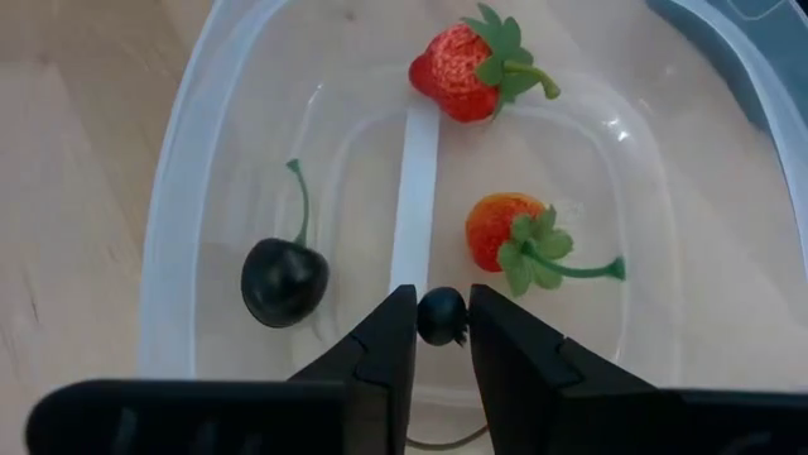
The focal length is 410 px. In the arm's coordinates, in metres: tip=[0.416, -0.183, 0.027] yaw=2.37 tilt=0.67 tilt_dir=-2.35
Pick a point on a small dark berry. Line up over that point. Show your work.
Small dark berry: pixel (441, 315)
Spot straight below the gripper: (445, 303)
Offset right in the picture ≈ -0.001 m
Offset up in the picture ≈ -0.004 m
Picture right, in the arm's axes = (cos(yaw), sin(yaw)) = (cos(2.37), sin(2.37)) = (-0.717, 0.697)
Picture up, in the arm's axes = (-sin(yaw), cos(yaw)) = (-0.697, -0.717)
Move = offset right × picture right + offset up × picture up = -0.001 × (-0.717, 0.697) + (-0.004) × (-0.697, -0.717) = (0.004, 0.002) m
New position = tip + move = (0.416, -0.183) + (0.004, 0.002) = (0.420, -0.181) m
Distance to move = √(0.004² + 0.002²) = 0.004 m
Lined up before moving (within 0.02 m)? 0.004 < 0.02, so yes
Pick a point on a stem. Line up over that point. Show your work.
Stem: pixel (303, 216)
Spot straight below the gripper: (445, 303)
Offset right in the picture ≈ -0.045 m
Offset up in the picture ≈ 0.032 m
Picture right, in the arm's axes = (cos(yaw), sin(yaw)) = (cos(2.37), sin(2.37)) = (-0.717, 0.697)
Picture up, in the arm's axes = (-sin(yaw), cos(yaw)) = (-0.697, -0.717)
Move = offset right × picture right + offset up × picture up = -0.045 × (-0.717, 0.697) + 0.032 × (-0.697, -0.717) = (0.010, -0.054) m
New position = tip + move = (0.416, -0.183) + (0.010, -0.054) = (0.426, -0.237) m
Distance to move = √(0.010² + (-0.054)²) = 0.055 m
Lined up before moving (within 0.02 m)? 0.055 ≥ 0.02, so no
